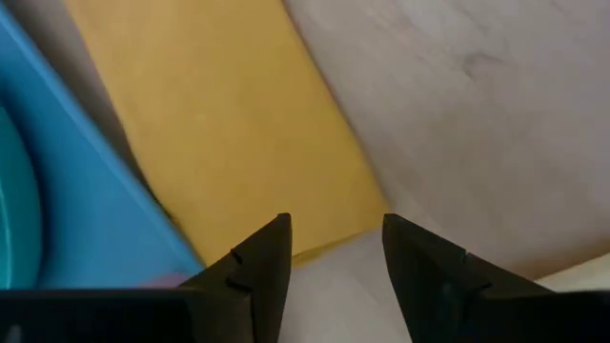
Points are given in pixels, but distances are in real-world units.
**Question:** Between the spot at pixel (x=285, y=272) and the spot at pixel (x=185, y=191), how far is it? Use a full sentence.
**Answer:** A string stretched from the spot at pixel (x=185, y=191) to the spot at pixel (x=285, y=272) would measure 10.6 centimeters.

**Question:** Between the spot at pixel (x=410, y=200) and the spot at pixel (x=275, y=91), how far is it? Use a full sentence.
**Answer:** A string stretched from the spot at pixel (x=275, y=91) to the spot at pixel (x=410, y=200) would measure 7.8 centimeters.

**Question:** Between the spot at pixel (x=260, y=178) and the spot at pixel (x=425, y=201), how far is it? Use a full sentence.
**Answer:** A string stretched from the spot at pixel (x=425, y=201) to the spot at pixel (x=260, y=178) would measure 7.7 centimeters.

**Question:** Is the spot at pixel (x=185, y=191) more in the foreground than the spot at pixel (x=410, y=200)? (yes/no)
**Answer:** no

